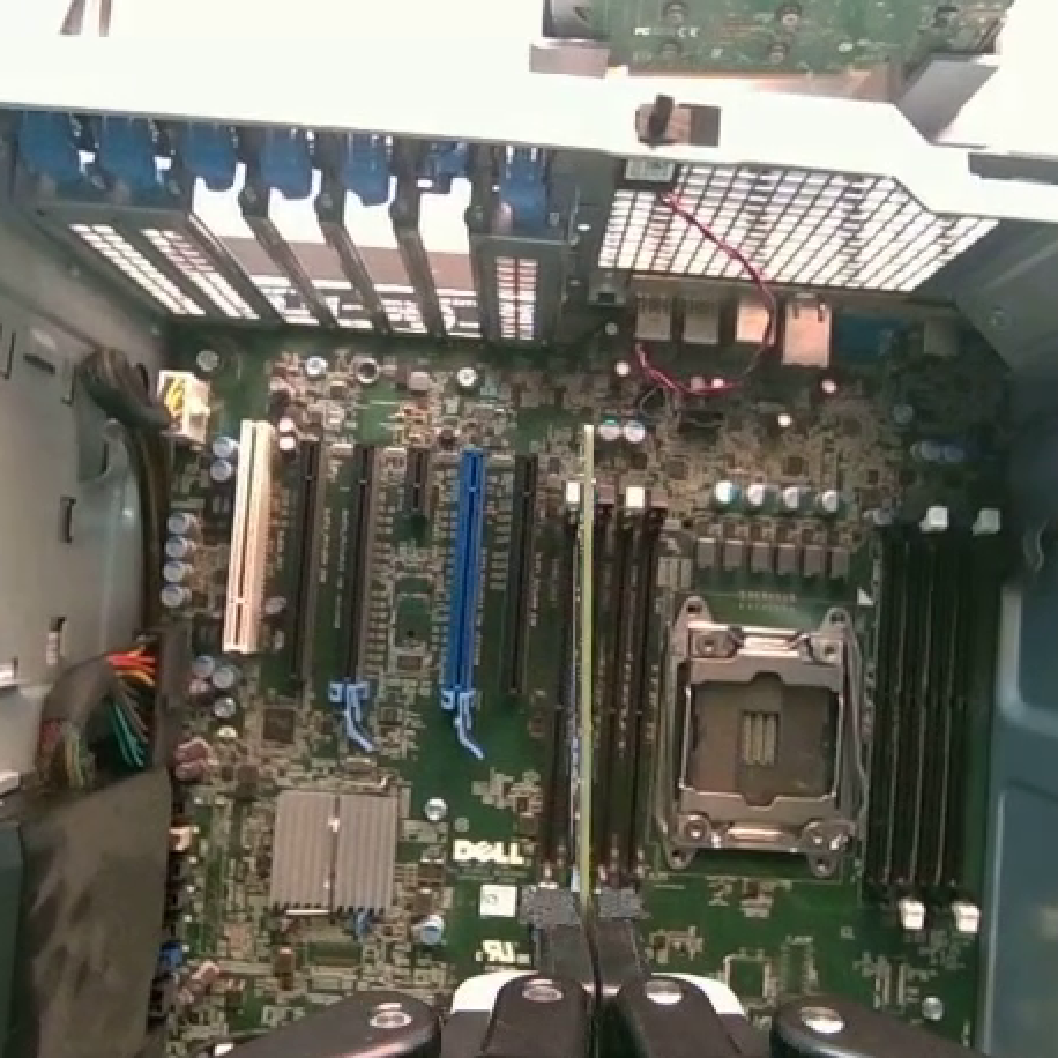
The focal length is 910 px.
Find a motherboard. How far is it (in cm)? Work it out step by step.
Position in the image: (412, 530)
Opposite edges: (190, 697), (987, 683)
Size in the image = √((987 − 190)² + (697 − 683)²) = 797 px
Real size ≈ 30.6 cm
Distance = focal length × real size ÷ size in the image = 910 × 30.6 ÷ 797 = 34.9 cm
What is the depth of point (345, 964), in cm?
34.1
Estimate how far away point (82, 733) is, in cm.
27.6
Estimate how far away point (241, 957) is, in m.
0.340
